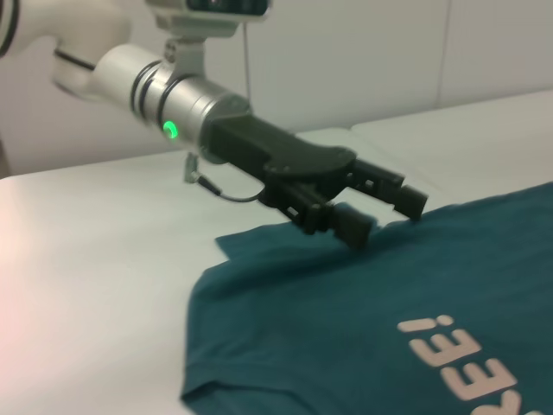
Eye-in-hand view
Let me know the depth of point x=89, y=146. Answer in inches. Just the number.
33.6

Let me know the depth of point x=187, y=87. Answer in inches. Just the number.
16.5

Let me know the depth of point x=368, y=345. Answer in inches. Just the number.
18.4

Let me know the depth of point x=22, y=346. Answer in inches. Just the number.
18.9

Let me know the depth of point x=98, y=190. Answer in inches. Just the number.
29.8

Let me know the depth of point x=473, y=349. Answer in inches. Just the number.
18.2

